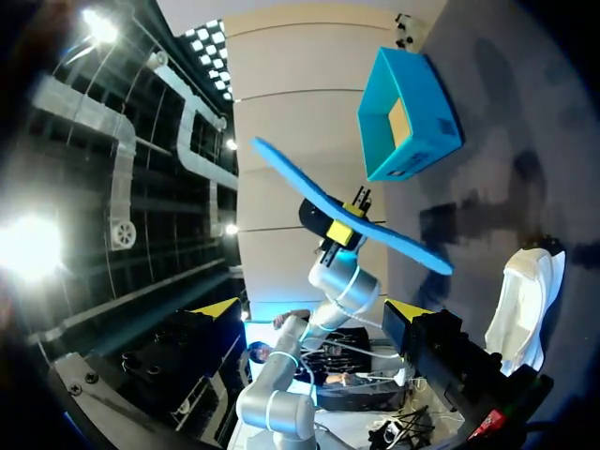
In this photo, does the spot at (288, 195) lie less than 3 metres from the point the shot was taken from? yes
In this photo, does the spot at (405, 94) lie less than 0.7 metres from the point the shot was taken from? yes
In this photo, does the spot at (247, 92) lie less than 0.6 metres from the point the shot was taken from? no
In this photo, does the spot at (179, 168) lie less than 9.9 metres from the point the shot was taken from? yes
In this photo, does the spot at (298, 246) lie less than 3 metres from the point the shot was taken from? yes
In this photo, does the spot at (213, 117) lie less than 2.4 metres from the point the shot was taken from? no
